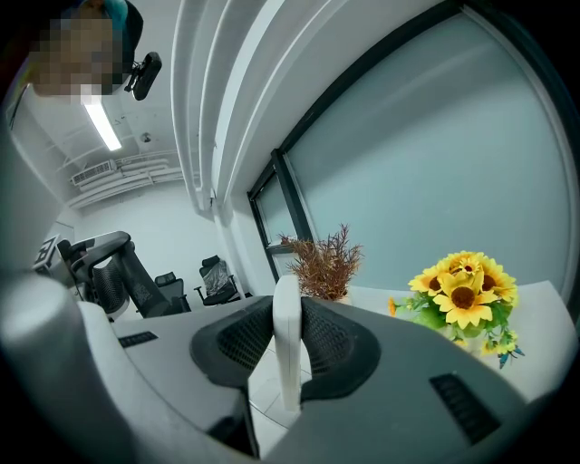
Compute the depth of the spot at (x=163, y=197) in camera coordinates. Tell me briefly.
Somewhere near 2.11 meters.
distance camera the spot at (x=287, y=259)
Tell me briefly.
Around 1.62 meters.
Does the spot at (x=392, y=309) appear deeper in the image than the spot at (x=168, y=180)? Yes or no?
No.
How much further from the lens than the spot at (x=414, y=236) is the spot at (x=309, y=212)? Answer in a sentence.
It's 0.59 meters farther away.
Let me know the depth of the spot at (x=264, y=255). Tell me briefly.
Approximately 1.89 meters.
Find the distance between the spot at (x=264, y=255) and the spot at (x=163, y=197). Tell me briefly.
2.38 meters or so.
how far is it the spot at (x=414, y=236) to the spot at (x=309, y=212)
Tell me briefly.
Somewhere around 0.75 meters.
